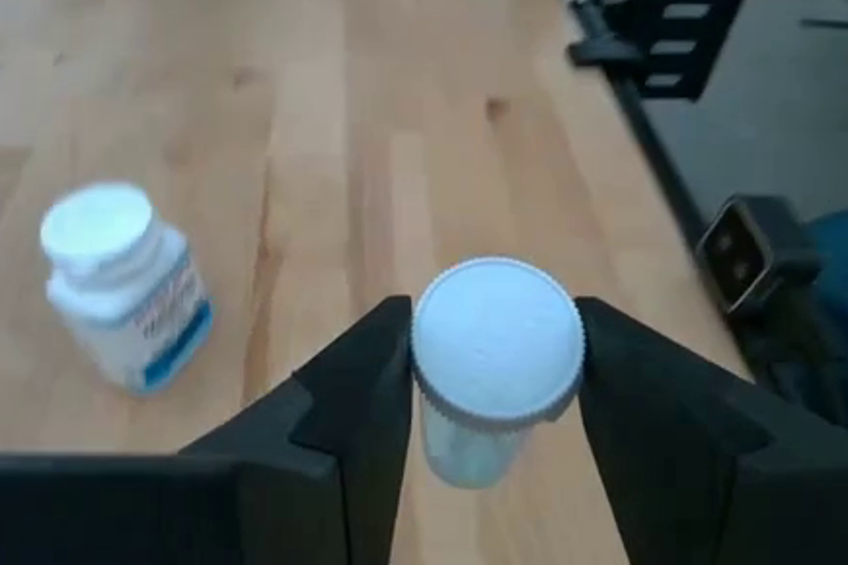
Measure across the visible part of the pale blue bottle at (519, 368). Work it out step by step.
Actual size ≈ 2.4 cm
Edges: (415, 380), (584, 361)
Size in pixels = √((584 − 415)² + (380 − 361)²) = 170 px
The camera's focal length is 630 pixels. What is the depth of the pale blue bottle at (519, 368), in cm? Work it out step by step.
Depth = focal length × actual size / size in pixels = 630 × 2.4 / 170 = 8.9 cm
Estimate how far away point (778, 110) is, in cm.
189.1
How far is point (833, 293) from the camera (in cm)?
50.7
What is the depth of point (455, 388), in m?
0.087
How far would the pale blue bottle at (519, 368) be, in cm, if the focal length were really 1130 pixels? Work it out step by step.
Depth = focal length × actual size / size in pixels = 1130 × 2.4 / 170 = 16.0 cm
